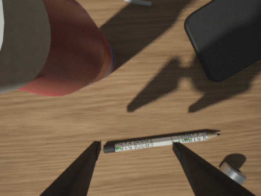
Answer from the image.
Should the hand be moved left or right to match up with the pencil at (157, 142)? right
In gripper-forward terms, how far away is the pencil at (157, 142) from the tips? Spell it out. thirty-four millimetres
